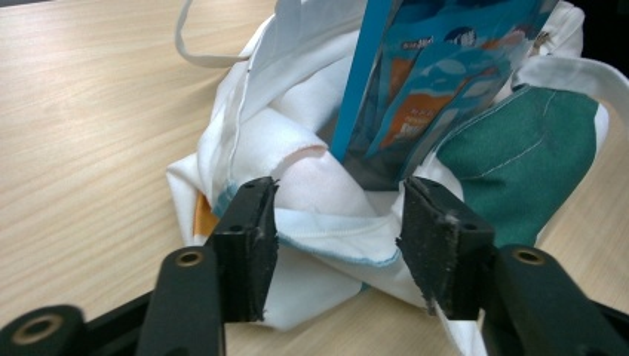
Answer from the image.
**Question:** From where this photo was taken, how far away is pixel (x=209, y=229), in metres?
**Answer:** 0.171 m.

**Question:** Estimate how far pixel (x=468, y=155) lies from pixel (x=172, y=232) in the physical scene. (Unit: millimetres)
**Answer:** 174 mm.

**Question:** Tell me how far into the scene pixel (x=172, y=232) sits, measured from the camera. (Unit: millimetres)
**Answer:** 190 mm.

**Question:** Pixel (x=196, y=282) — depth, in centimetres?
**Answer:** 6.1 cm.

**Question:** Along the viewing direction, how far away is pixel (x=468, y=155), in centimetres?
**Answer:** 17.3 cm.

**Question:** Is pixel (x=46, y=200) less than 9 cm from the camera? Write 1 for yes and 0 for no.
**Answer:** 0

